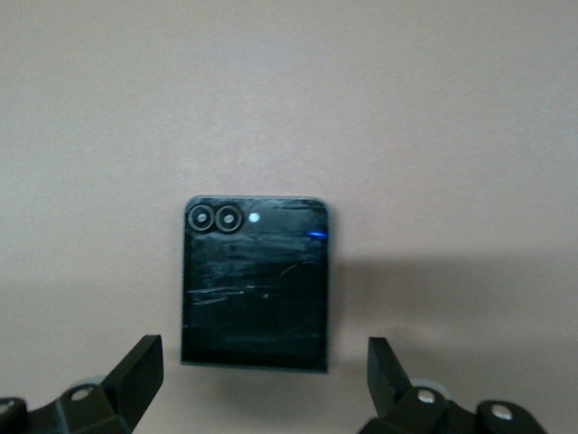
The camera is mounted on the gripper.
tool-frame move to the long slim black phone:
0.6 cm left, then 3.6 cm up, then 0.4 cm forward
